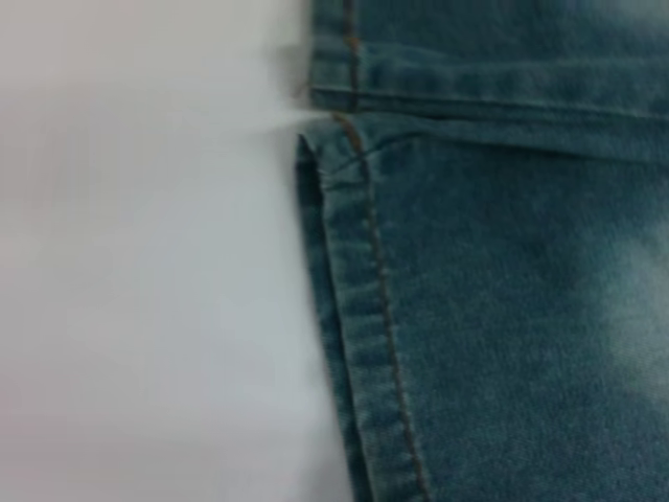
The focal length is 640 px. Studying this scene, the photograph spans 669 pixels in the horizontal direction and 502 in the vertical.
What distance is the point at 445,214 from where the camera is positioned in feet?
0.732

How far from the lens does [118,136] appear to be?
9.04 inches

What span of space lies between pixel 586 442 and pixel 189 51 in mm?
194

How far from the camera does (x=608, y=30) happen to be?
22.9 centimetres

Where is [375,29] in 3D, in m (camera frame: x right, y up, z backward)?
(0.017, 0.080, -0.229)

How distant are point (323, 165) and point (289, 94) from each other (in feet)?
0.110

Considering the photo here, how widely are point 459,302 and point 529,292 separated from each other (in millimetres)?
24

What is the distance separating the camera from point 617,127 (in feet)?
0.681

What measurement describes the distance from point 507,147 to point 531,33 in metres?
0.044

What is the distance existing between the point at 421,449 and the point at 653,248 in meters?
0.105

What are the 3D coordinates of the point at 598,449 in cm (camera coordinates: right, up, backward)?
(9.1, -6.6, -21.6)

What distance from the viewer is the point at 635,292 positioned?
0.721 feet

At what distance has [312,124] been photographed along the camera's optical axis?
8.53 inches

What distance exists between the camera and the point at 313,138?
212 millimetres

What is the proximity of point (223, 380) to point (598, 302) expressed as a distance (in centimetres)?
13.2

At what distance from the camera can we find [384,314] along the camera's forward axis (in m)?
0.221

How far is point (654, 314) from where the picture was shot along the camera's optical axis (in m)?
0.219

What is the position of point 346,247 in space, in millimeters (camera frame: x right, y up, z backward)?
(7, 2, -223)
